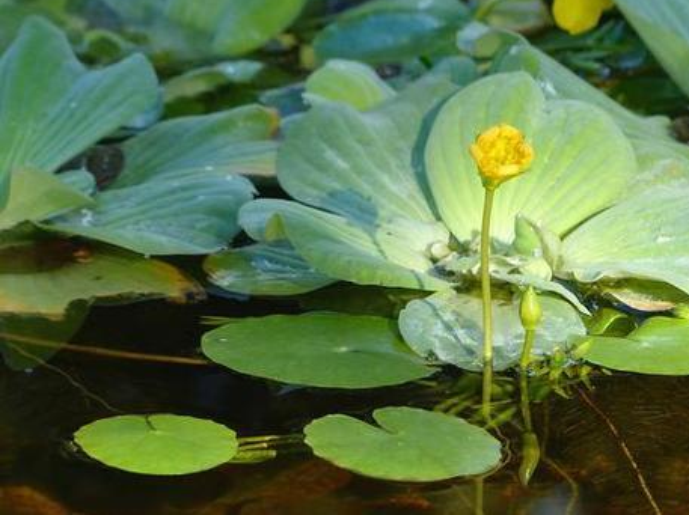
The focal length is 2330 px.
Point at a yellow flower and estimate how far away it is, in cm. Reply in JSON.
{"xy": [501, 154], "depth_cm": 72.5}
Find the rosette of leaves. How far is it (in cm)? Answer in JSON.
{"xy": [538, 217], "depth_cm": 85.8}
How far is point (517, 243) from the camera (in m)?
0.83
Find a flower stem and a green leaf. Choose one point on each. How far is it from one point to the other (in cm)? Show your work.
Flower stem: at (487, 301), depth ≈ 75.8 cm
Green leaf: at (315, 350), depth ≈ 78.6 cm
Difference in the image plane ≈ 6.0 cm
Depth difference = 78.6 - 75.8 = 2.8 cm
Distance = sqrt(difference in the image plane^2 + depth difference^2) = sqrt(6.0^2 + 2.8^2) = 6.6 cm
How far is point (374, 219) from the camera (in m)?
0.86
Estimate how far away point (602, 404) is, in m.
0.76
